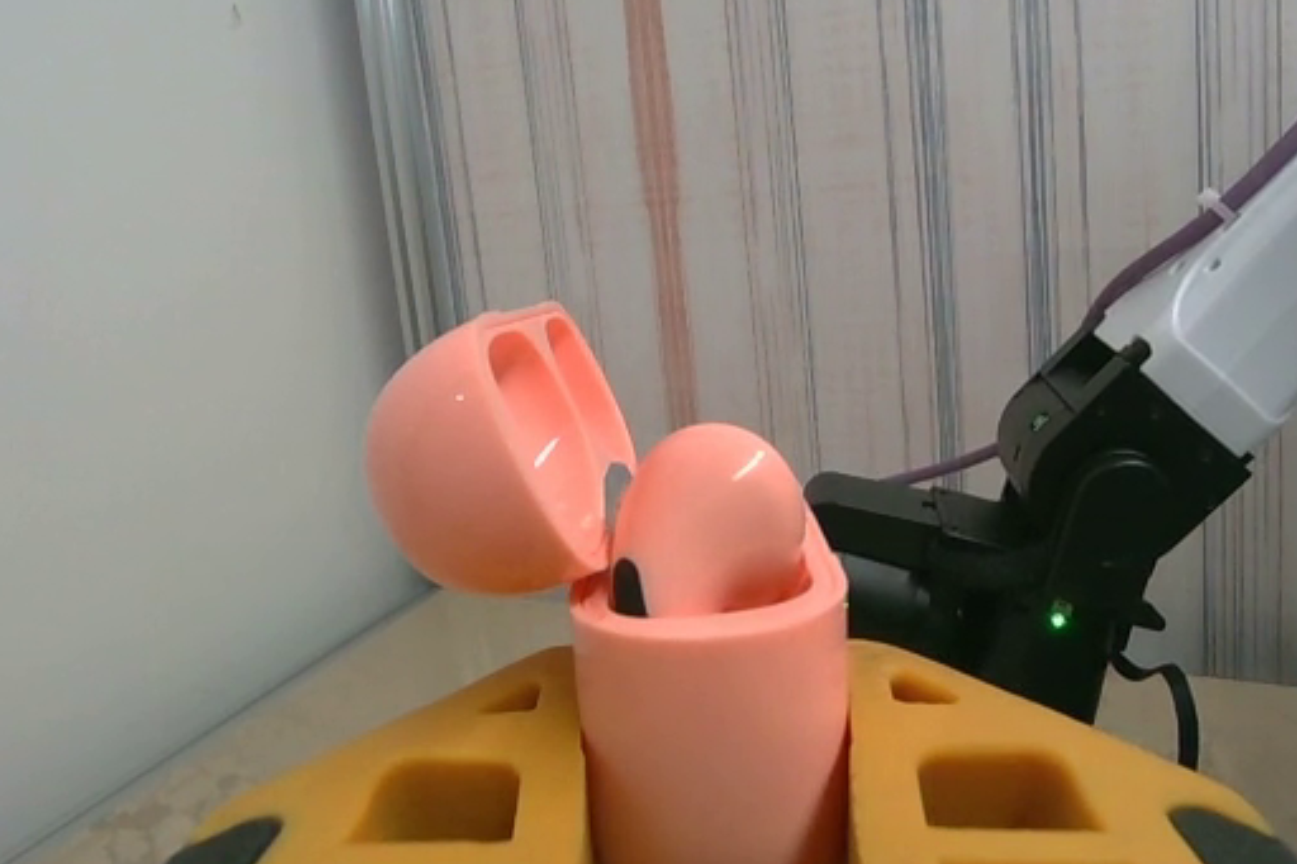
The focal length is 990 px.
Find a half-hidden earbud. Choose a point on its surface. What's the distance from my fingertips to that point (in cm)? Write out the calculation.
Where the fingertips would meet: at (715, 694), depth ≈ 9.4 cm
Half-hidden earbud: at (713, 510), depth ≈ 7.4 cm
Forward = object depth − fingertip depth = 7.4 − 9.4 = -2.0 cm
Right of the fingertips ≈ 0.0 cm
Down from the fingertips ≈ -2.1 cm
Distance = √(forward² + right² + down²) = √((-2.0)² + 0.0² + (-2.1)²) = 2.9 cm
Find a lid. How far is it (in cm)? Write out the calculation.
Location: (500, 429)
Opposite edges: (446, 336), (552, 585)
Apparent span = √((552 − 446)² + (585 − 336)²) = 271 px
Real span ≈ 2.1 cm
Distance = focal length × real span ÷ apparent span = 990 × 2.1 ÷ 271 = 7.7 cm
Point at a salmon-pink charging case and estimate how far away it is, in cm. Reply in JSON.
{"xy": [713, 713], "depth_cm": 6.6}
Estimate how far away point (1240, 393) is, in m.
0.328
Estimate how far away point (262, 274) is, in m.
0.837
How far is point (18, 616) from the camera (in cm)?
65.8
